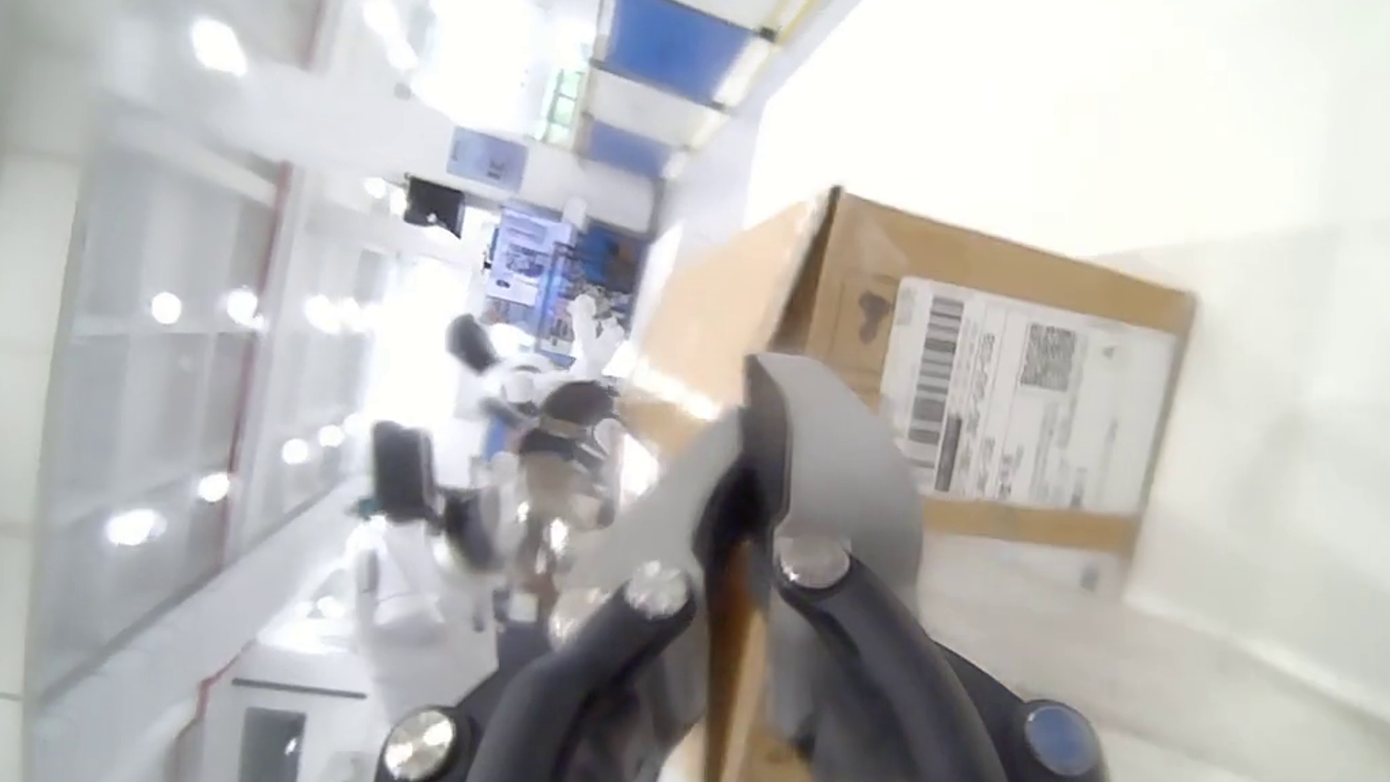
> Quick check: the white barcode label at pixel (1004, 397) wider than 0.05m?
yep
